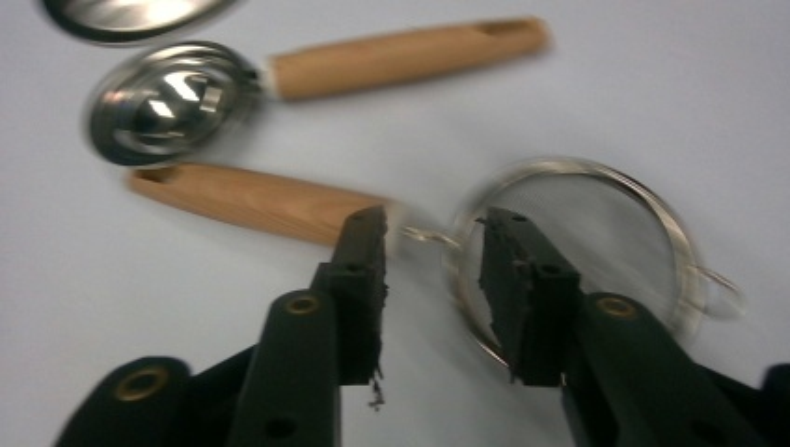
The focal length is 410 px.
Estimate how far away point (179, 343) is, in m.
0.15
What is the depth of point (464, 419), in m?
0.14
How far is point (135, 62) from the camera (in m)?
0.19
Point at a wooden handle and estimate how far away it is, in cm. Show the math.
Pixel: (407, 56)
Edges: (268, 79), (546, 33)
Size in pixels = sqrt((546 - 268)^2 + (79 - 33)^2) = 282 px
Real size: about 12.0 cm
Depth = focal length * real size / size in pixels = 410 * 12.0 / 282 = 17.4 cm
